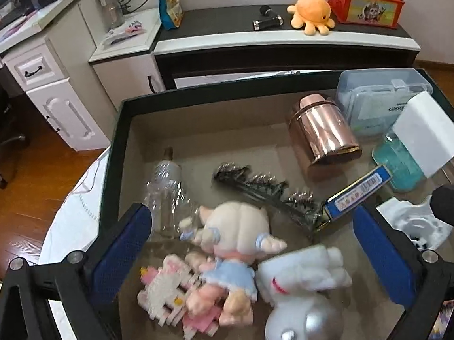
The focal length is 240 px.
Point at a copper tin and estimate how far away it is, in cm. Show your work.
Pixel: (321, 128)
Endpoints: (301, 99), (338, 163)
Span in the image = sqrt((338 - 301)**2 + (163 - 99)**2) = 74 px
Actual span ~ 5.7 cm
Depth = focal length * actual span / span in the image = 240 * 5.7 / 74 = 18.5 cm
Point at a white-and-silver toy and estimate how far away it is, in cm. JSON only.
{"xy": [303, 321], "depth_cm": 9.2}
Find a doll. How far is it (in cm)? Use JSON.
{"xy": [236, 230], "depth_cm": 12.8}
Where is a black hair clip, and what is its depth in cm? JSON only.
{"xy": [268, 195], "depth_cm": 16.1}
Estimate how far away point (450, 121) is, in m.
0.125
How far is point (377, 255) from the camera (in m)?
0.078
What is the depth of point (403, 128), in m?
0.149
